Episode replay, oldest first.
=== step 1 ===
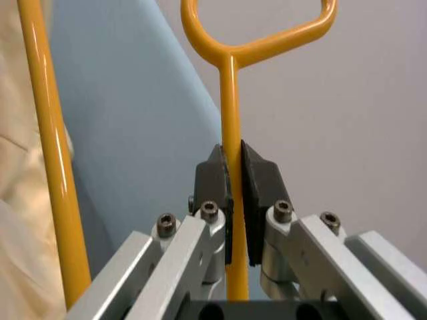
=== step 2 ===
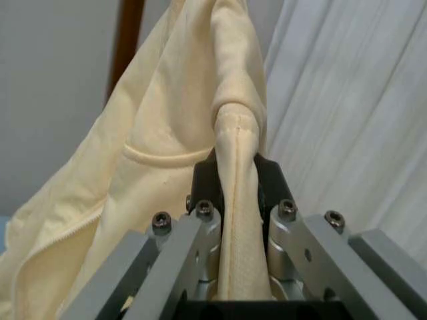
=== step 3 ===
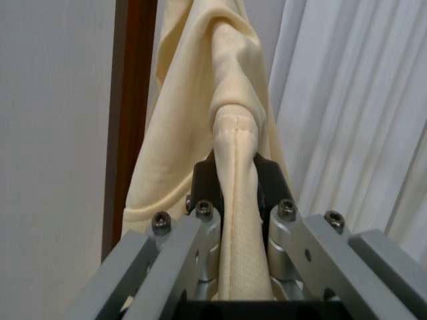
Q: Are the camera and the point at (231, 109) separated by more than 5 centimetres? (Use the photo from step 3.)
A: yes
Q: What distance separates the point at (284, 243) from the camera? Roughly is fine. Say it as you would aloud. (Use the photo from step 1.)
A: nine centimetres
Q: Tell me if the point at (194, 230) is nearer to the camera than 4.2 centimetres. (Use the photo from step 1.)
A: no
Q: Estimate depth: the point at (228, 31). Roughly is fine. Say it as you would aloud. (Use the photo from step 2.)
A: fourteen centimetres
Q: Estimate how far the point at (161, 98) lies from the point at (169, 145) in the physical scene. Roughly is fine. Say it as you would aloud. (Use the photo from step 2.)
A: three centimetres
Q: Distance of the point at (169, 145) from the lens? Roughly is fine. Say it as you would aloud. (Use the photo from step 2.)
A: sixteen centimetres
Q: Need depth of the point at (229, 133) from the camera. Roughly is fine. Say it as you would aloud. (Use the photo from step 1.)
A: thirteen centimetres
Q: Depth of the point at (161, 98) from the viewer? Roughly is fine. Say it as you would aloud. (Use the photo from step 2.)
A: seventeen centimetres
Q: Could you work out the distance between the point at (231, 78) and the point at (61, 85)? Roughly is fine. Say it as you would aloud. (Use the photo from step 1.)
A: sixty-five centimetres
